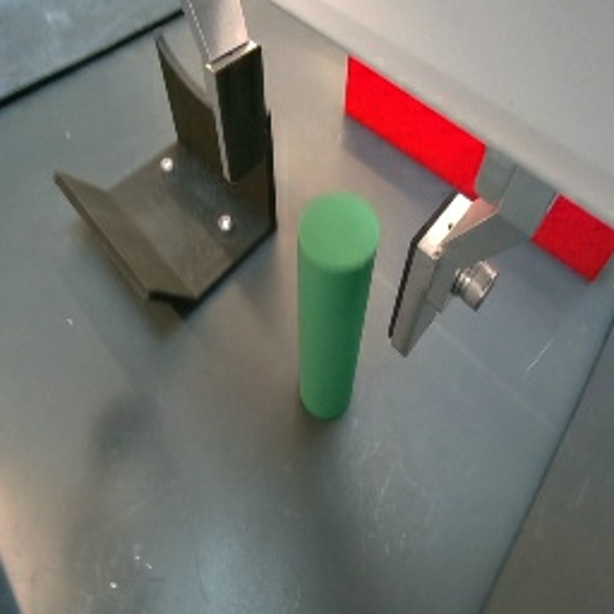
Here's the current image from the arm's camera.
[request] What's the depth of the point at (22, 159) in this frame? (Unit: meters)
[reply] ~0.332 m.
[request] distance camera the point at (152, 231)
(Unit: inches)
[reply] ~11.0 in.
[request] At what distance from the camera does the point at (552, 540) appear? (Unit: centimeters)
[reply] ~17.1 cm.
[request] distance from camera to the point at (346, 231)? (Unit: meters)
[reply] ~0.148 m.
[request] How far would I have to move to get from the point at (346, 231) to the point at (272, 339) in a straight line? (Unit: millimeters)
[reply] ~110 mm.
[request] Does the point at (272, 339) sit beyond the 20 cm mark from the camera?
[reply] Yes.
